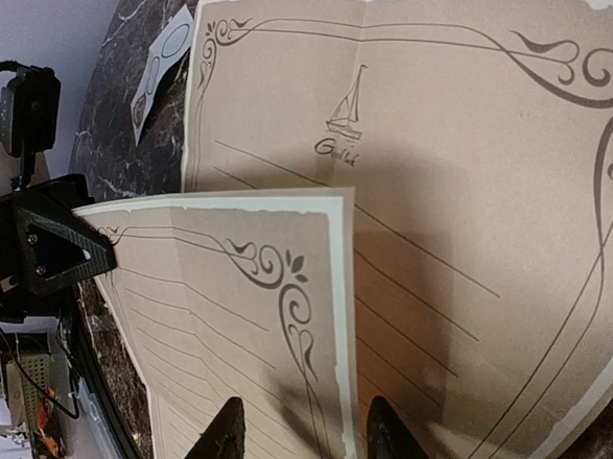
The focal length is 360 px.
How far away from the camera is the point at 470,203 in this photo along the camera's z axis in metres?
0.079

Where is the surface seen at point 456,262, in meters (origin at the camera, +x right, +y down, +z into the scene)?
(0.036, 0.008, 0.081)

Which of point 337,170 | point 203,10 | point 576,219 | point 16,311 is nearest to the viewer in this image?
point 576,219

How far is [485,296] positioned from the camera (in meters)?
0.076

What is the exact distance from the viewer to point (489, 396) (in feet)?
0.241

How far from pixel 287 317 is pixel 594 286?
0.076 m

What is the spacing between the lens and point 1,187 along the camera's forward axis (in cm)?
17.5

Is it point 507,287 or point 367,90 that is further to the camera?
point 367,90

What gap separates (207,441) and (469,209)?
0.266 feet

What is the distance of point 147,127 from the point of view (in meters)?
0.263

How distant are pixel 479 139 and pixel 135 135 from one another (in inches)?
11.34

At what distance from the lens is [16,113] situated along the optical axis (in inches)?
6.01

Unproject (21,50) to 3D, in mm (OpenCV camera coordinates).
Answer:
(-490, -309, 426)

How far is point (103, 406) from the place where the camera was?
0.321 meters

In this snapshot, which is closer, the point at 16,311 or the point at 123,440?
the point at 16,311

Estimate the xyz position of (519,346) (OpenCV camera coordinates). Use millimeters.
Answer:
(49, 27, 69)

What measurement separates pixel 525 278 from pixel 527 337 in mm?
14

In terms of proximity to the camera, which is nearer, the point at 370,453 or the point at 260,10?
the point at 370,453

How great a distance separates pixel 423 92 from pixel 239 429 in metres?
0.102

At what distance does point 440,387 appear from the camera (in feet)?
0.273

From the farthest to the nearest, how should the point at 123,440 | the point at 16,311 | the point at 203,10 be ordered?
the point at 123,440 > the point at 16,311 > the point at 203,10

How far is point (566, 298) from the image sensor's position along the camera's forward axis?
62 millimetres
